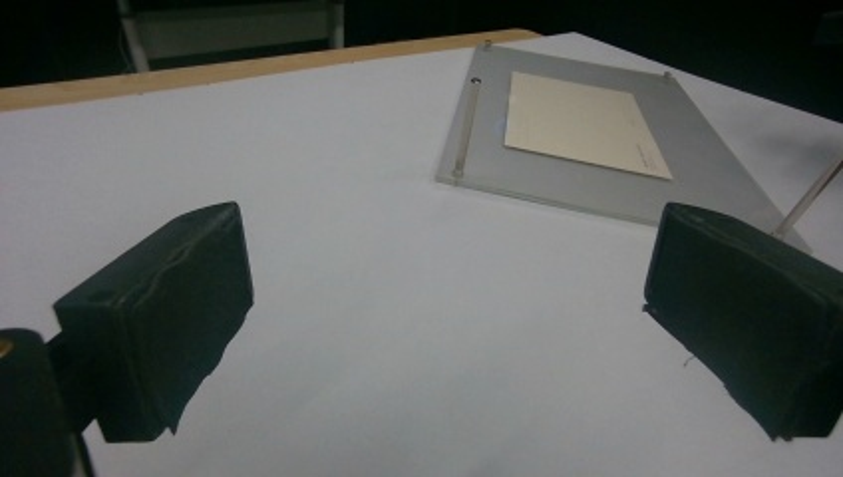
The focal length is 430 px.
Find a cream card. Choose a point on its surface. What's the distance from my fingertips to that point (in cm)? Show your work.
Where the fingertips would meet: pixel (440, 220), depth ≈ 10.8 cm
Cream card: pixel (581, 124), depth ≈ 39.6 cm
Ahead = object depth − fingertip depth = 39.6 − 10.8 = 28.8 cm
Right of the fingertips ≈ 14.2 cm
Down from the fingertips ≈ -10.1 cm
Straight-line distance = √(ahead² + right² + down²) = √(28.8² + 14.2² + (-10.1)²) = 33.7 cm
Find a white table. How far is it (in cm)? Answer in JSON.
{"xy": [329, 199], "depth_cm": 26.6}
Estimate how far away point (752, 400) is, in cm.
6.9
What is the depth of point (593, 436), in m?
0.17
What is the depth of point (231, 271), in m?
0.08
